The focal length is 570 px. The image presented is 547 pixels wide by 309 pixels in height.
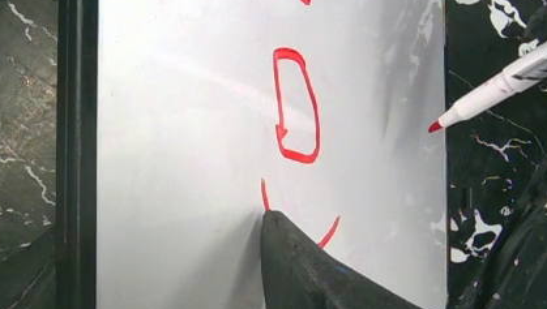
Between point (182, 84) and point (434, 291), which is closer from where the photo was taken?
point (182, 84)

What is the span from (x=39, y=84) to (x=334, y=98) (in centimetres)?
17.8

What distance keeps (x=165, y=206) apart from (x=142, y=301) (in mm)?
19

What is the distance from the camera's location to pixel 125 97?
105 millimetres

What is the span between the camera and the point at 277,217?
13.8cm

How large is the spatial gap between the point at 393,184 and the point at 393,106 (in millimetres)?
34

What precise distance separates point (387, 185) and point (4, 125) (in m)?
0.197

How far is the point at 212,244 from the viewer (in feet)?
0.420

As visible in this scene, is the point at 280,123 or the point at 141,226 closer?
the point at 141,226

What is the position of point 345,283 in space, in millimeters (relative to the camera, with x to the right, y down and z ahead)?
(12, 22, 97)

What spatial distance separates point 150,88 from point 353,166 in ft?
0.365

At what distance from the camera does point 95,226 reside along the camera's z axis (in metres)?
0.098

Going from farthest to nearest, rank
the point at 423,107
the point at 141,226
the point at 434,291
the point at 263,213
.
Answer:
the point at 434,291
the point at 423,107
the point at 263,213
the point at 141,226

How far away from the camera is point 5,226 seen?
0.930 ft

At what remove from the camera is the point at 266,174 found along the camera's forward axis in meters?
0.151

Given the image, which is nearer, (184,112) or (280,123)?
(184,112)

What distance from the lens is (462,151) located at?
383mm

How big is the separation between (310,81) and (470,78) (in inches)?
9.54

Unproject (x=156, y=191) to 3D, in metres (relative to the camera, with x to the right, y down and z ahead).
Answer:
(-0.024, 0.007, 0.112)

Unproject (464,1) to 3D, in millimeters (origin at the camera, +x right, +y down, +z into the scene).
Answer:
(122, -100, 389)

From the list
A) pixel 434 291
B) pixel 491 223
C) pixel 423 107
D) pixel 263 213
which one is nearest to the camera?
pixel 263 213

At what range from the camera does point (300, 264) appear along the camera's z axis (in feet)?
0.346

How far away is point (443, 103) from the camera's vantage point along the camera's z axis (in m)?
0.332
